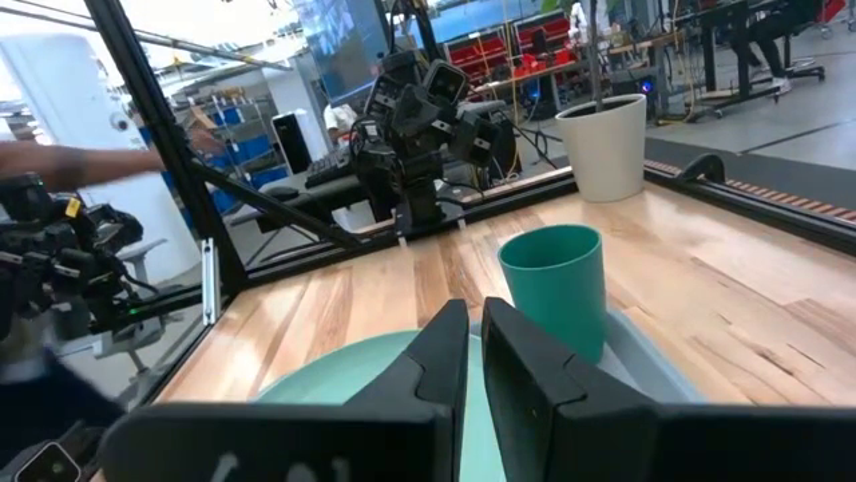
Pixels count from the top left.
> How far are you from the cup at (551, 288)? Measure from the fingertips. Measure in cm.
That's about 20.9 cm.
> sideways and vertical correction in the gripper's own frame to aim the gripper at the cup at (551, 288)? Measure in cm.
It's 7.1 cm to the right and 8.0 cm down in the gripper's frame.
